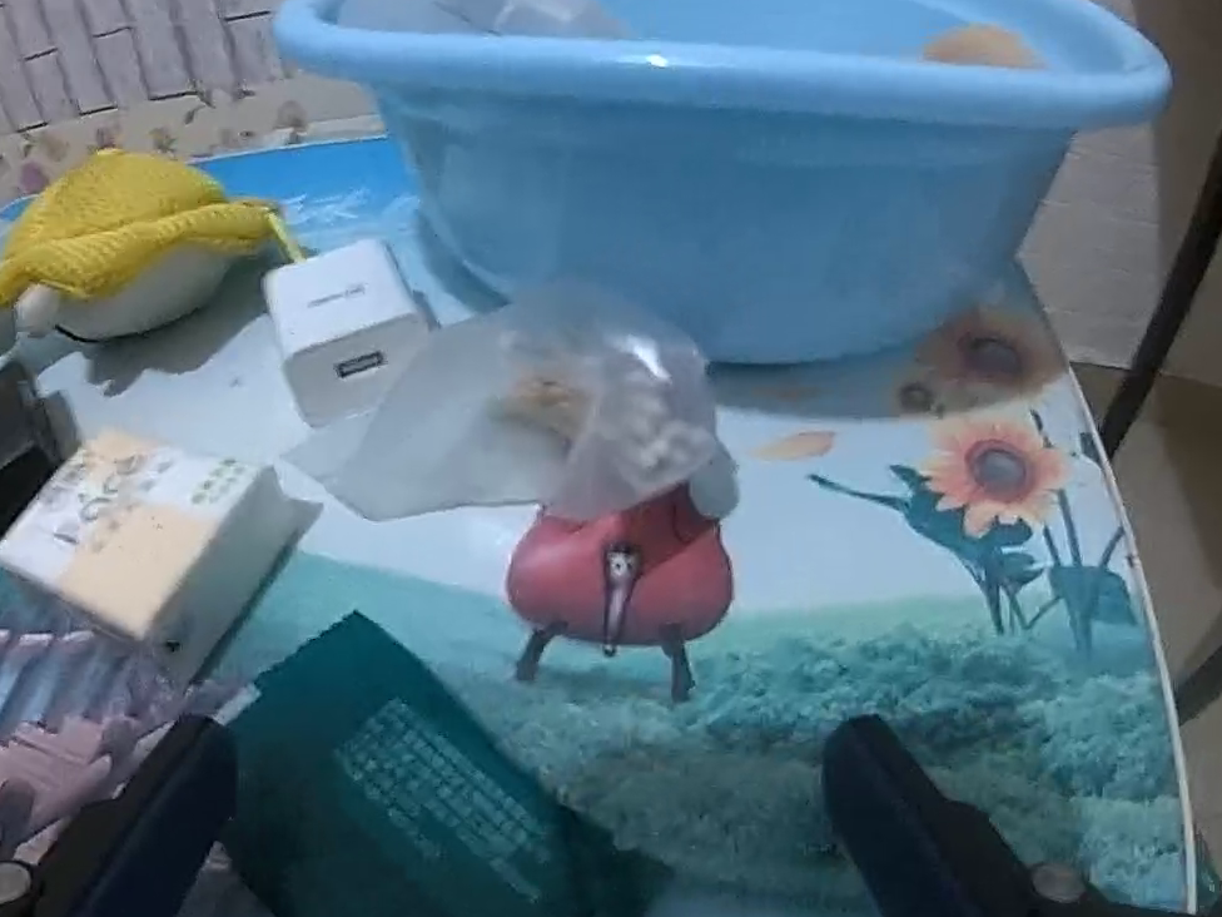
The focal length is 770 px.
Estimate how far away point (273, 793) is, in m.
0.124
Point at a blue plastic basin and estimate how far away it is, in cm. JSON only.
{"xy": [764, 169], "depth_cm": 12.6}
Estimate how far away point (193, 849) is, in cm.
9.2
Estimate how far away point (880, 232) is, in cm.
13.8
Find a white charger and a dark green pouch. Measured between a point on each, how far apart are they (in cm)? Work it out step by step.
White charger: pixel (347, 316), depth ≈ 18.4 cm
Dark green pouch: pixel (465, 910), depth ≈ 10.7 cm
Gap in the image plane ≈ 11.5 cm
Depth gap = 18.4 − 10.7 = 7.7 cm
Distance = √(gap in the image plane² + depth gap²) = √(11.5² + 7.7²) = 13.8 cm
